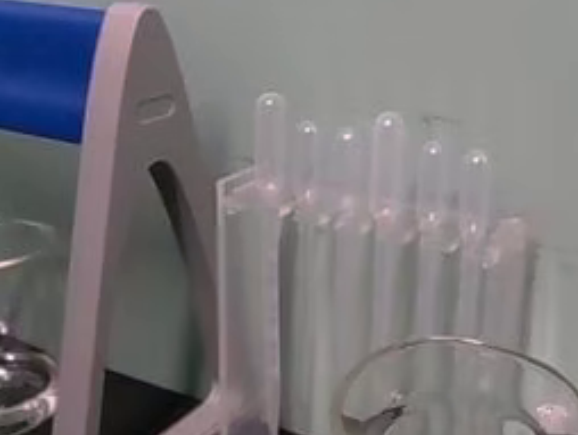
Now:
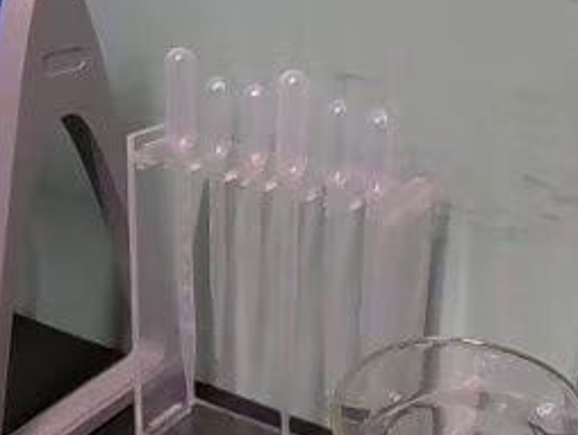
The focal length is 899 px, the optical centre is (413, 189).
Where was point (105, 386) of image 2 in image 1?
[188, 432]
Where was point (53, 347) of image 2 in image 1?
[128, 395]
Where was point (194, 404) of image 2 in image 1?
out of view
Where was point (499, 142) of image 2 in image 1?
out of view
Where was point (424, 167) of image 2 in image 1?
[511, 206]
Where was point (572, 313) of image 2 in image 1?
out of view
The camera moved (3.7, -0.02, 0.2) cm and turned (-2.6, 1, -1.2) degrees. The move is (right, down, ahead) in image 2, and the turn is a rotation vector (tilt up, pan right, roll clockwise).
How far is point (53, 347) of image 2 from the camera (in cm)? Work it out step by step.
In image 1: (128, 395)
Lens distortion: small
Corrected for the turn = (128, 395) rotated by (2.6, -1, 1.2) degrees = (110, 347)
Parallax in x = 110 - 53 = 57 px
Pixels from centre = 110 - 413 = -303 px
Depth = (focal length * move right - pixels from centre * move ahead) / parallax = (899 * 3.7 - (-303) * 0.2) / 57 = (3326.3 - (-60.6)) / 57 = 3386.9 / 57 = 59.4 cm
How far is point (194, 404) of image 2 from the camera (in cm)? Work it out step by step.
In image 1: out of view, so can't triangulate
Estimated depth ~ 54.2 cm
